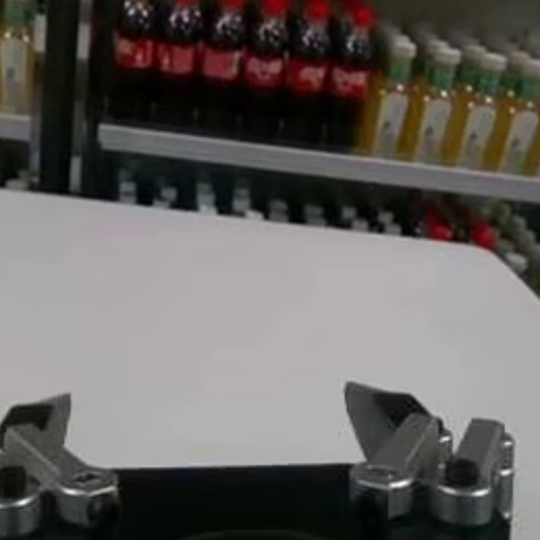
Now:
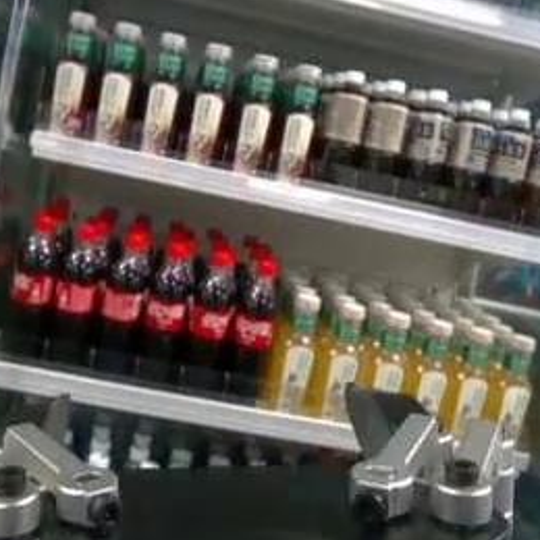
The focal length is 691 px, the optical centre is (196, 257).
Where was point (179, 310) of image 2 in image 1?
[277, 65]
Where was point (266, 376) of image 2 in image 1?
[362, 125]
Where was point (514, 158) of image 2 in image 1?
out of view
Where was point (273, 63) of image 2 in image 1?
out of view
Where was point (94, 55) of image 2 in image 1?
out of view
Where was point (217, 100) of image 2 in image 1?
out of view
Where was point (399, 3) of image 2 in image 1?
out of view
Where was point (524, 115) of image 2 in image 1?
out of view
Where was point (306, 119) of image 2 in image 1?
out of view
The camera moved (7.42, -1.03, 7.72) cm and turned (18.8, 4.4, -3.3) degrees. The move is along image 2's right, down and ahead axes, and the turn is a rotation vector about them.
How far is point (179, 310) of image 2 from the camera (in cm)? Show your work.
Match in image 1: (277, 65)
Lens distortion: small
Without the rotation = (277, 65) rotated by (-18.8, -4.4, 3.3) degrees = (225, 300)
Parallax in x = 225 - 179 = 46 px
Pixels from centre = 225 - 196 = 29 px
Depth = (focal length * move right - pixels from centre * move ahead) / parallax = (691 * 7.42 - 29 * 7.72) / 46 = (5127.22 - 223.88) / 46 = 4903.34 / 46 = 106.6 cm
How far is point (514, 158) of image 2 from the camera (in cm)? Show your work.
Match in image 1: out of view, so can't triangulate
Depth by eye: about 110.5 cm
